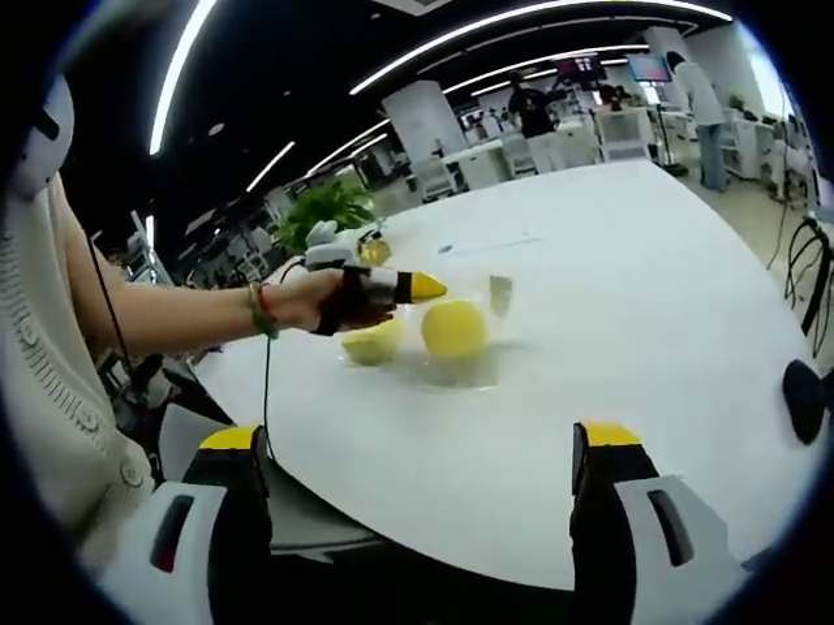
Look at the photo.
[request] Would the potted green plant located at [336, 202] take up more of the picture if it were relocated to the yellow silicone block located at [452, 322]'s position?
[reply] yes
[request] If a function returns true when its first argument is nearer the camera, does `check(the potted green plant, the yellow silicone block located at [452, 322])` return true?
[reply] no
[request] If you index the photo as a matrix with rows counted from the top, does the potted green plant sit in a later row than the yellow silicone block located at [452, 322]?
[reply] no
